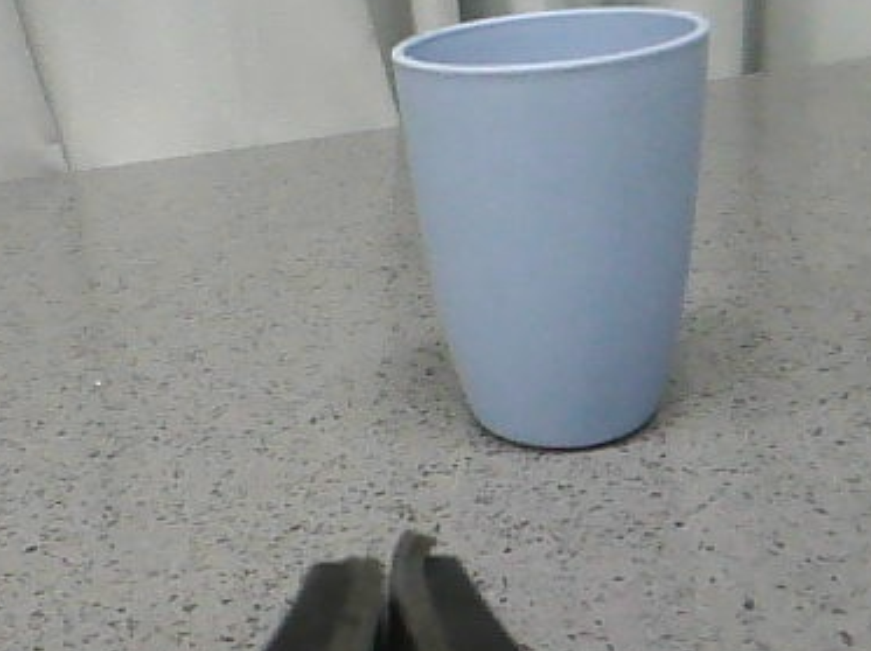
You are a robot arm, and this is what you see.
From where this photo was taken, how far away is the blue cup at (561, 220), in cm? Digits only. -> 27.2
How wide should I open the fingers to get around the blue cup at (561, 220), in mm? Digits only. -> 68
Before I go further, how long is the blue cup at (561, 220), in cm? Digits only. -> 12.3
